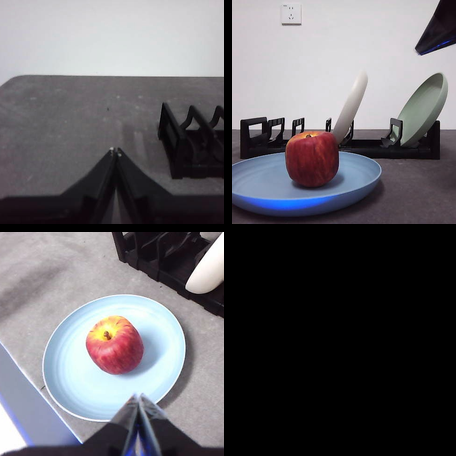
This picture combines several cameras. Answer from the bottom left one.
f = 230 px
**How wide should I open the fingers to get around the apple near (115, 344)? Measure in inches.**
I'd say 2.6 inches.

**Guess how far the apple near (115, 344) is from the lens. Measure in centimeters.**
27.3 centimeters or so.

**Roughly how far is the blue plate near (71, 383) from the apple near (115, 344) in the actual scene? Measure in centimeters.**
Somewhere around 9.9 centimeters.

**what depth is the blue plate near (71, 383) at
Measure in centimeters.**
Estimated at 32.8 centimeters.

